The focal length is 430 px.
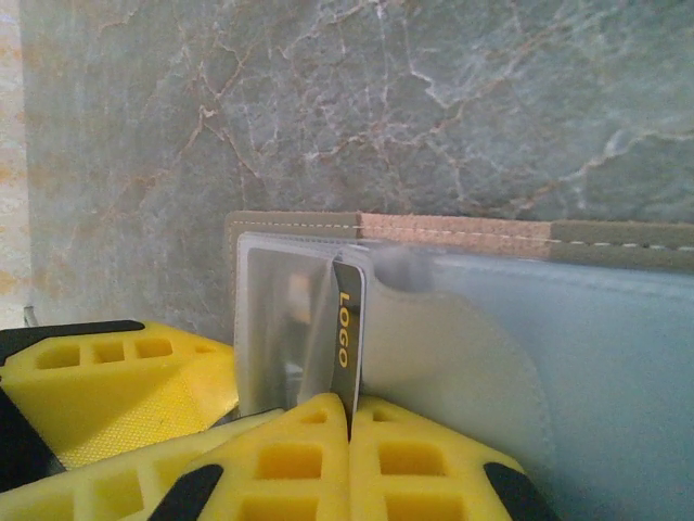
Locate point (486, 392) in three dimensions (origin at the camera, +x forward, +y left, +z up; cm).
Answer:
(7.4, -2.4, -2.4)

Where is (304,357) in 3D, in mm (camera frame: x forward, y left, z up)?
(110, 12, -26)

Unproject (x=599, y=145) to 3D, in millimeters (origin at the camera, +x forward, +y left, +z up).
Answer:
(62, -37, 16)

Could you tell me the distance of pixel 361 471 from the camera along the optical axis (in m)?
0.06

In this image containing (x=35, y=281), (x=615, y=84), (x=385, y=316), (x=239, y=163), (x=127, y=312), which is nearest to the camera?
(x=615, y=84)

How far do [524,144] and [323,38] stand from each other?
61 mm

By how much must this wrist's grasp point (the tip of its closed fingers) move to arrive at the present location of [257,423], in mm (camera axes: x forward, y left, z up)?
(6, 22, -4)

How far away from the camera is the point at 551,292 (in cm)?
6.5

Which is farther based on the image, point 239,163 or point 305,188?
point 239,163

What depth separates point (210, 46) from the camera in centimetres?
14.6

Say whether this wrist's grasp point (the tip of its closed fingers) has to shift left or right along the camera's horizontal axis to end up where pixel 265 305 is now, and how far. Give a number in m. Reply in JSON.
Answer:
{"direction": "left", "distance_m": 0.026}

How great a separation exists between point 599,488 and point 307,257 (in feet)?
0.24

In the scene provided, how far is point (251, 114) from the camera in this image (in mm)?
130

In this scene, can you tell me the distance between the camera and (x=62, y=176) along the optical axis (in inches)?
13.46

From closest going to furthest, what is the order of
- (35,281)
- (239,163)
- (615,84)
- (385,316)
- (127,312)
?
(615,84) → (385,316) → (239,163) → (127,312) → (35,281)

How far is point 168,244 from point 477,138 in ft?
0.49

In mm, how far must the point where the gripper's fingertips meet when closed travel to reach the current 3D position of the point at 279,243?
50

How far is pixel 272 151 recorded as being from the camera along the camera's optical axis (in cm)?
12.3

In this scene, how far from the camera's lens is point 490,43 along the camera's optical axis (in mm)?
73

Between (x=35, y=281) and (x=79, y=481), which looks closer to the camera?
(x=79, y=481)

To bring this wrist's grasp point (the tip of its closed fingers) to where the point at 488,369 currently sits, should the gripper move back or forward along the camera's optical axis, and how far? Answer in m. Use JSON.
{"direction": "back", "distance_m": 0.020}

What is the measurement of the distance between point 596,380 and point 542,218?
26 mm

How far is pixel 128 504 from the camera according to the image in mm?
82

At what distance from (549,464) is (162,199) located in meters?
0.18

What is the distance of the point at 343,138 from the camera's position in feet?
0.33

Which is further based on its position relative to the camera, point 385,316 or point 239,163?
point 239,163

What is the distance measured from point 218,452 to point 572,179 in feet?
0.23
